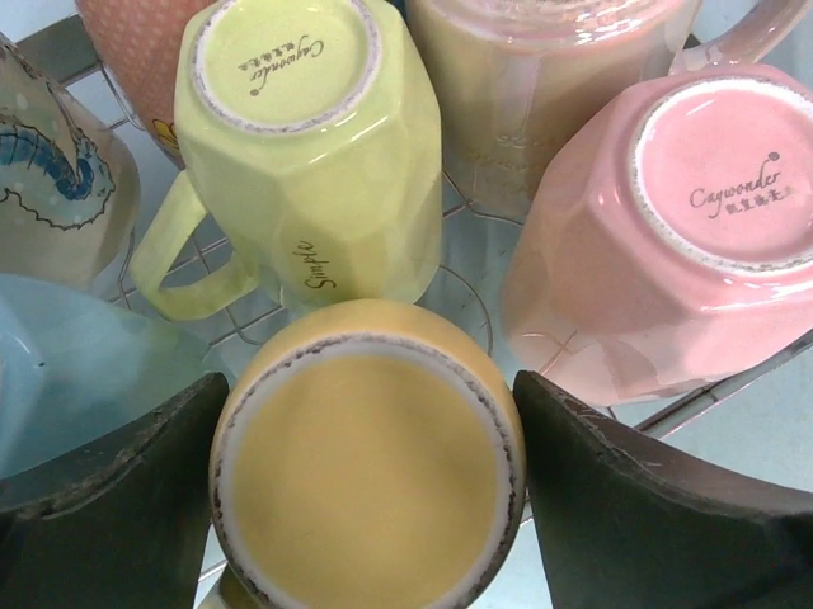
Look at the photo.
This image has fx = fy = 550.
So is the light blue cup at <1, 367> left of the fingers, or right of them? Answer: To center on the light blue cup at <1, 367>, the arm must translate left.
sideways offset the pink mug at <708, 231> vs gripper Answer: The left/right displacement of the pink mug at <708, 231> relative to the tool tip is 2.7 inches right.
From the wrist camera view, how far is the yellow mug at <308, 114> from the fingertips? Answer: Right now, the yellow mug at <308, 114> is 2.7 inches from the gripper tips.
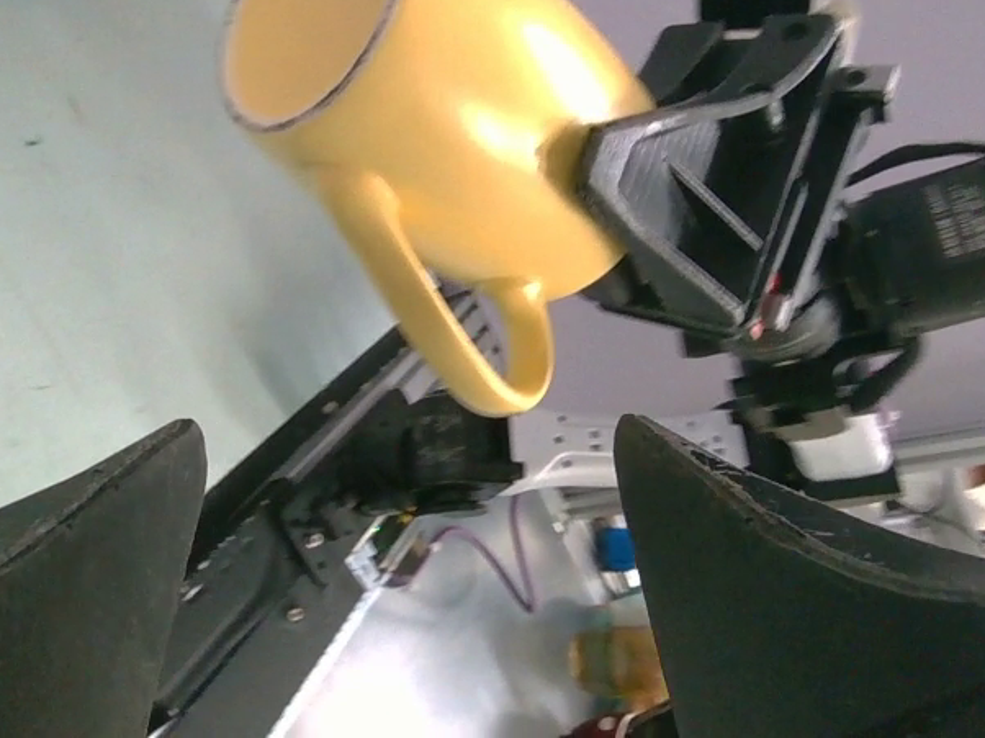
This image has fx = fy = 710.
From the wrist camera view, how far is the yellow cup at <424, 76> from the fingertips? Answer: Right now, the yellow cup is 2.8 inches from the gripper tips.
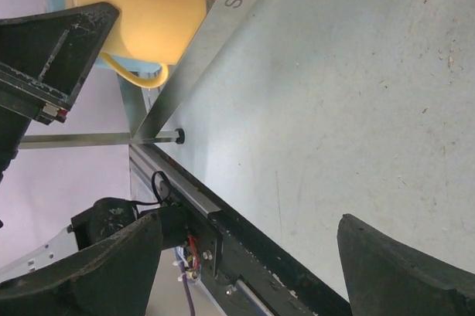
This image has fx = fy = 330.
From the wrist camera view, how far is the yellow cup from the fingertips? Answer: Right now, the yellow cup is 7.6 inches from the gripper tips.
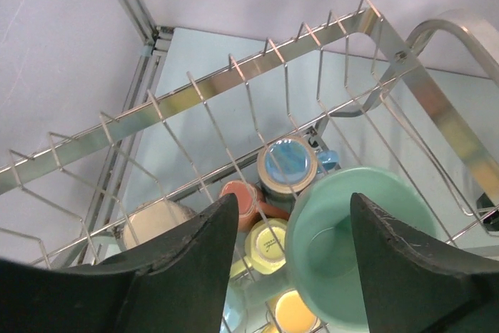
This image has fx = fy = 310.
From the wrist camera view, how far is the green mug from the fingertips? Answer: Right now, the green mug is 2.8 inches from the gripper tips.
